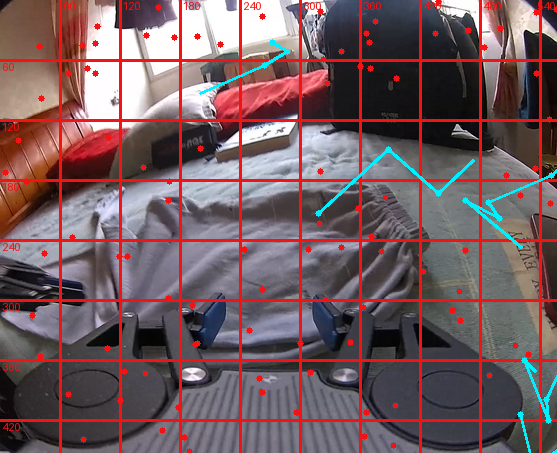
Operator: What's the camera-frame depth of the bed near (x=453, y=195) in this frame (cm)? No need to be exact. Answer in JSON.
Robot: {"value_cm": 26}
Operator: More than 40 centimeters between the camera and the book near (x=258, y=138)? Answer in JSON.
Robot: {"value": true}
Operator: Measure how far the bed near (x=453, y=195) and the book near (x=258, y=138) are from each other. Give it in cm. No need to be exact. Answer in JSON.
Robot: {"value_cm": 45}
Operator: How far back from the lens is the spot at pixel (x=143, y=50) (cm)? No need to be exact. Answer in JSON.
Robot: {"value_cm": 201}
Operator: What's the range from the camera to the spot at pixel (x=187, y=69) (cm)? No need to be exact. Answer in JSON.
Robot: {"value_cm": 211}
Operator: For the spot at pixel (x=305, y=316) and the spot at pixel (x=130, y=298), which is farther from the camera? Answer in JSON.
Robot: {"value": "spot at pixel (x=130, y=298)"}
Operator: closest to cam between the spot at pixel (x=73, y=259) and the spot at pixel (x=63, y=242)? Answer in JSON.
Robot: {"value": "spot at pixel (x=73, y=259)"}
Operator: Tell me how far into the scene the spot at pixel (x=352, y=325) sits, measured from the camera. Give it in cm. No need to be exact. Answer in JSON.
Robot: {"value_cm": 9}
